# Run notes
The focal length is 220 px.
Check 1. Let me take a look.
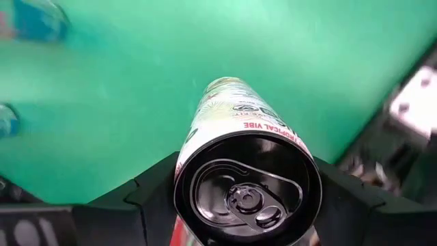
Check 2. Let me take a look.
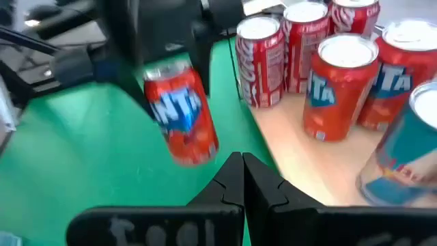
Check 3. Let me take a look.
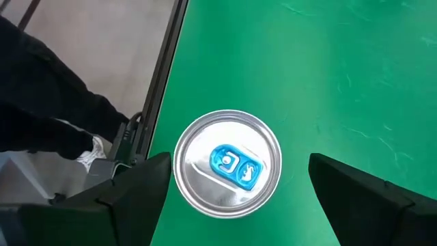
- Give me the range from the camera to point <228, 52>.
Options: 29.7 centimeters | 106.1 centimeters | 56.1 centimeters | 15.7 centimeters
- 29.7 centimeters
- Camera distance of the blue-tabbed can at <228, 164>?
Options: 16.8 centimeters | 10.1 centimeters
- 10.1 centimeters
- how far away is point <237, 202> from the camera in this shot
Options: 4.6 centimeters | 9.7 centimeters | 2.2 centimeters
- 9.7 centimeters
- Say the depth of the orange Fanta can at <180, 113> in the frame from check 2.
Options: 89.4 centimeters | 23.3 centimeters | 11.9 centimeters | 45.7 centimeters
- 23.3 centimeters
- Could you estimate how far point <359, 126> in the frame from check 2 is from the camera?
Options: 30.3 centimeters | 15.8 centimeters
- 30.3 centimeters
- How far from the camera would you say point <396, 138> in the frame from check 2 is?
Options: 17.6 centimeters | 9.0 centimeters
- 17.6 centimeters
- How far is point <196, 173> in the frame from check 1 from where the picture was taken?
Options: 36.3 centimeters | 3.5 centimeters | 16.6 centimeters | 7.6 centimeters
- 7.6 centimeters
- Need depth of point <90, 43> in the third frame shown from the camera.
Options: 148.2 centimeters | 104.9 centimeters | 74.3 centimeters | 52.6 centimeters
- 148.2 centimeters
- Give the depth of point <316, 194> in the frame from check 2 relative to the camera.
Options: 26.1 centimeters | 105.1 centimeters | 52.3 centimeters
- 26.1 centimeters
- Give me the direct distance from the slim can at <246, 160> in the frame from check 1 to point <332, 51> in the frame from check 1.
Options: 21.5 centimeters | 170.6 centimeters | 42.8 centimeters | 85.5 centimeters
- 21.5 centimeters
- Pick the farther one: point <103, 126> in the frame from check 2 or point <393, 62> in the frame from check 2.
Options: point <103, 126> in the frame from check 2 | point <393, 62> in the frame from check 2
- point <103, 126> in the frame from check 2
